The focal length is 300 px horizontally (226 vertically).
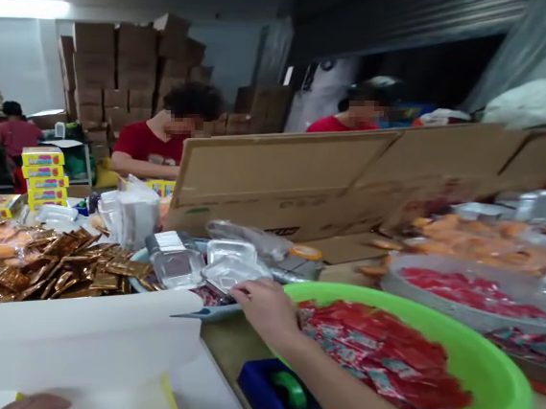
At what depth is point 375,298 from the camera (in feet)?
2.15

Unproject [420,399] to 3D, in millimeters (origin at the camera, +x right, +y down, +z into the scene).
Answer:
(189, 356, 495)

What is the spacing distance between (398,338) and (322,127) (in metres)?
1.55

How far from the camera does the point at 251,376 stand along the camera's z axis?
417 mm

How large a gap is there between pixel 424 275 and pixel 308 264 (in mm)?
227

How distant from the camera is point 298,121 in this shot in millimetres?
9356

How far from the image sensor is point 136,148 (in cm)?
122.4

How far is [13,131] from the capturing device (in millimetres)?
2149

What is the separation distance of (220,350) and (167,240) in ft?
0.94

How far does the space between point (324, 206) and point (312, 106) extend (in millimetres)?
7703

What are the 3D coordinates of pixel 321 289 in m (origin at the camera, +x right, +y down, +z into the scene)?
(0.086, 0.212, 0.640)

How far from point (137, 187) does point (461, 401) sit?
715 mm

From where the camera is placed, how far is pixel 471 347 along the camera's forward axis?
1.887 ft

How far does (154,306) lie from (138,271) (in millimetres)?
227

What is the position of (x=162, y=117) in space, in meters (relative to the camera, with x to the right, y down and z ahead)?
(-0.442, -0.505, 1.293)

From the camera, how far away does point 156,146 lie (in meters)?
1.27

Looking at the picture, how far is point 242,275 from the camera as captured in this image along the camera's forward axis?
62.9 centimetres

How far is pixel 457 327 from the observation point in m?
0.61
